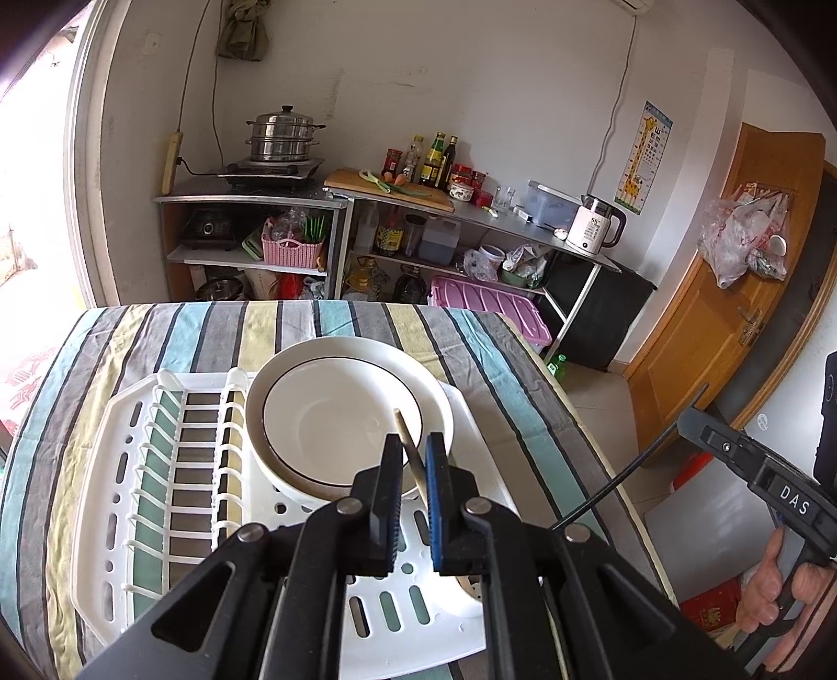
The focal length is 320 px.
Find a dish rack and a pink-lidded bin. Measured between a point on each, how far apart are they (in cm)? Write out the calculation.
Dish rack: at (184, 480), depth ≈ 20.9 cm
Pink-lidded bin: at (457, 293), depth ≈ 140.0 cm
Difference across the image ≈ 55.7 cm
Depth difference = 140.0 - 20.9 = 119.1 cm
Distance = sqrt(difference across the image^2 + depth difference^2) = sqrt(55.7^2 + 119.1^2) = 131.5 cm
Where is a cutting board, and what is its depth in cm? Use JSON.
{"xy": [344, 178], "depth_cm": 100.4}
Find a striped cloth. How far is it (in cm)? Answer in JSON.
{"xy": [550, 463], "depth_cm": 32.9}
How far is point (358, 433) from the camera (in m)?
0.25
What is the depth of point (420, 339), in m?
0.44
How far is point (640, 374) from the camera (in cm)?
169.8
